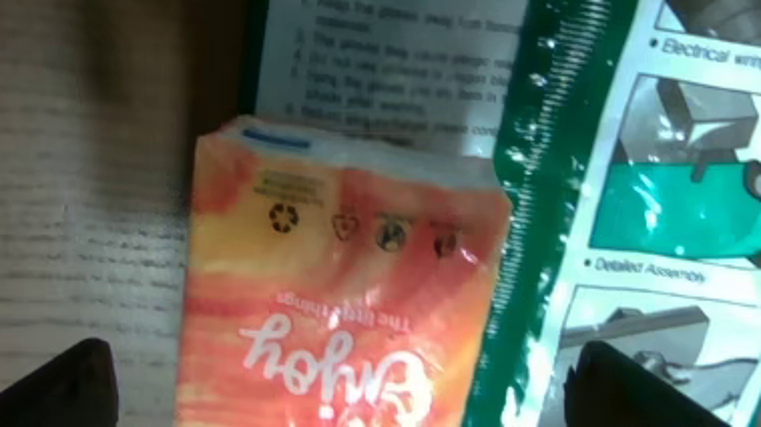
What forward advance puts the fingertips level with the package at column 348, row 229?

About 15 mm along the axis.

